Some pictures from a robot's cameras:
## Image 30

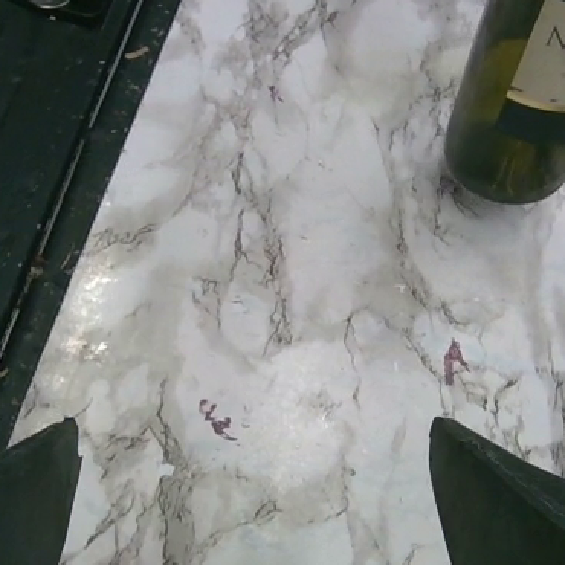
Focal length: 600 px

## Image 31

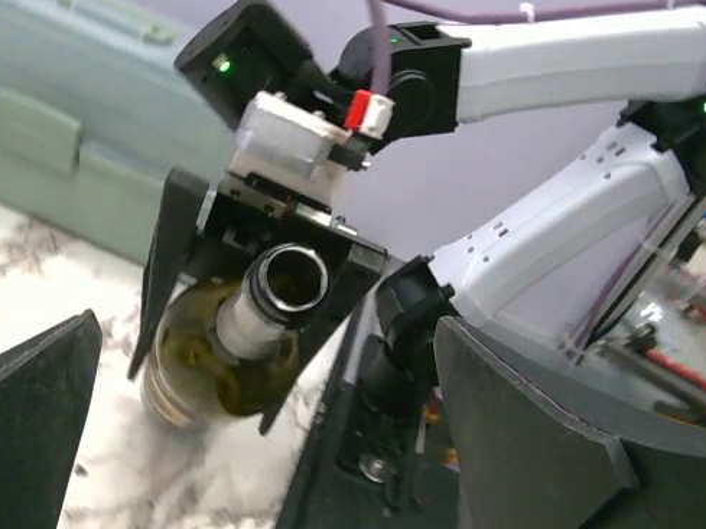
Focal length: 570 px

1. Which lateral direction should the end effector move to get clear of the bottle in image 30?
left
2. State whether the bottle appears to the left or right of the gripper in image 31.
left
